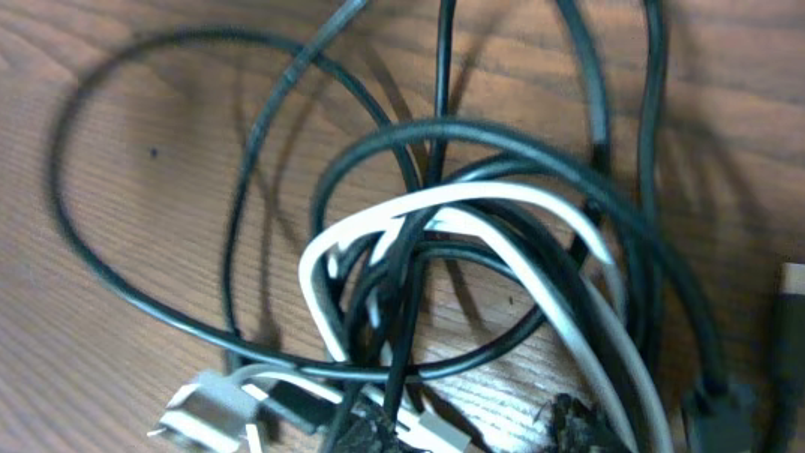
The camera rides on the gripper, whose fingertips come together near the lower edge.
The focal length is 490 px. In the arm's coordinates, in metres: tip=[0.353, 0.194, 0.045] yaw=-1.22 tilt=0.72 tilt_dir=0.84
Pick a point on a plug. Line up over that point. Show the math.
Plug: pixel (207, 422)
Going straight down, the gripper lands at: (526, 418)
Gap right in the picture ≈ -0.102 m
Gap up in the picture ≈ -0.004 m
Picture right, in the arm's axes = (cos(yaw), sin(yaw)) = (cos(-1.22), sin(-1.22)) = (0.344, -0.939)
Picture up, in the arm's axes = (-sin(yaw), cos(yaw)) = (0.939, 0.344)
Move = gap right · picture right + gap up · picture up = -0.102 · (0.344, -0.939) + (-0.004) · (0.939, 0.344) = (-0.039, 0.094) m
New position = tip + move = (0.353, 0.194) + (-0.039, 0.094) = (0.314, 0.288) m
Distance to move = √((-0.039)² + 0.094²) = 0.102 m
Lined up already (within 0.02 m)? 0.102 ≥ 0.02, so no
